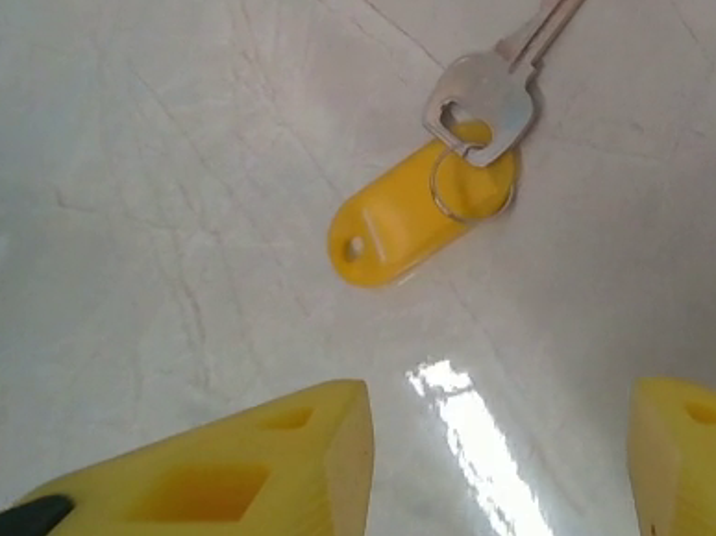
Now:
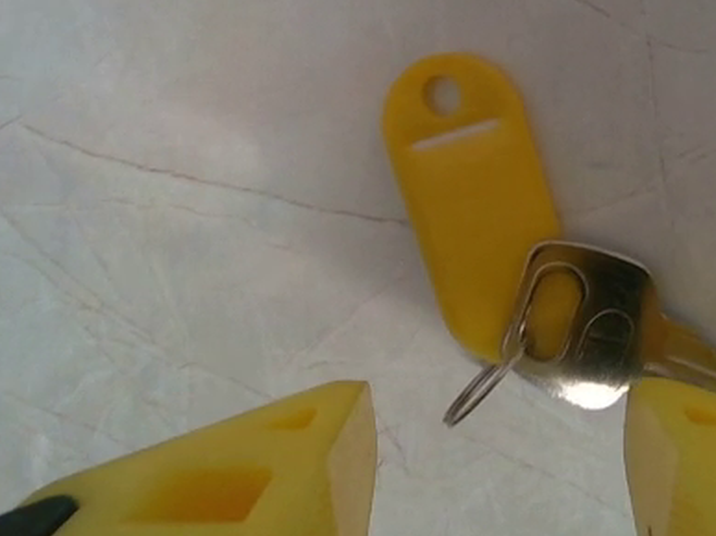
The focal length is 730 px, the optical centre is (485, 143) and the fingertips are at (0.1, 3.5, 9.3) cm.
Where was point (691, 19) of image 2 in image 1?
out of view
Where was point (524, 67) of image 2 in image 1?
[628, 44]
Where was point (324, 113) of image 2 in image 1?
[487, 10]
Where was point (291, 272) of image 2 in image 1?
[396, 98]
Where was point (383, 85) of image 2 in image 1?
[535, 11]
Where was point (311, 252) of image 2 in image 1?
[418, 91]
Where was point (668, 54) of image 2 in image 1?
out of view
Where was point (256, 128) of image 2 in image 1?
out of view
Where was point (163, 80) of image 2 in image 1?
out of view
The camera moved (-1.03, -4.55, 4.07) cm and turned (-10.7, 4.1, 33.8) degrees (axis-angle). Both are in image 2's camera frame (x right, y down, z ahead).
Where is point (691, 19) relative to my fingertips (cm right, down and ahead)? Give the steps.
Match in image 1: out of view, so can't triangulate
Depth by eye ≈ 9.5 cm
Right of the camera = (x − centre x) × depth ÷ focal length = (691 − 485) × 9.5 ÷ 730 = 2.7 cm
Down from the camera = (y − centre y) × depth ÷ focal length = (19 − 143) × 9.5 ÷ 730 = -1.6 cm
From the fingertips = (right, down, depth) − fingertips = (2.7, -1.6, 9.5) − (0.1, 3.5, 9.3) = (2.6, -5.1, 0.2) cm
Between the fingers? no
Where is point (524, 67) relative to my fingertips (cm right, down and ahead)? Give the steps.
Match in image 1: (628, 44)
Lens distortion: small
Corrected for the turn = (628, 44) rotated by (10.7, -4.1, -33.8) degrees = (461, -143)
Shift in y = -143 − 67 = -210 px
Pixels from centre = -143 − 143 = -286 px
Depth = (focal length × move down − pixels from centre × move ahead) ÷ shift = (730 × (-4.55) − (-286) × 4.07) ÷ (-210) = (-3321.5 − (-1164.02)) ÷ (-210) = -2157.48 ÷ (-210) = 10.3 cm
Right of the camera = (x − centre x) × depth ÷ focal length = (524 − 485) × 10.3 ÷ 730 = 0.6 cm
Down from the camera = (y − centre y) × depth ÷ focal length = (67 − 143) × 10.3 ÷ 730 = -1.1 cm
From the fingertips = (right, down, depth) − fingertips = (0.6, -1.1, 10.3) − (0.1, 3.5, 9.3) = (0.5, -4.6, 1.0) cm
Between the fingers? no
